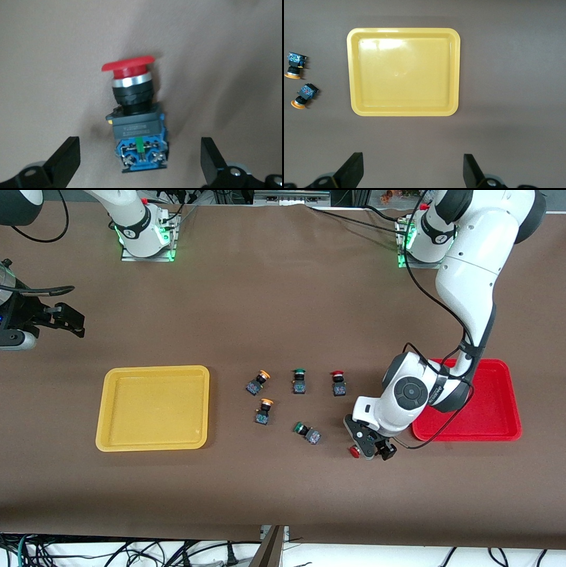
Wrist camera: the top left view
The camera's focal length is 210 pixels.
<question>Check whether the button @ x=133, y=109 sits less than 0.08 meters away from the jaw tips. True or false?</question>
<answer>True.</answer>
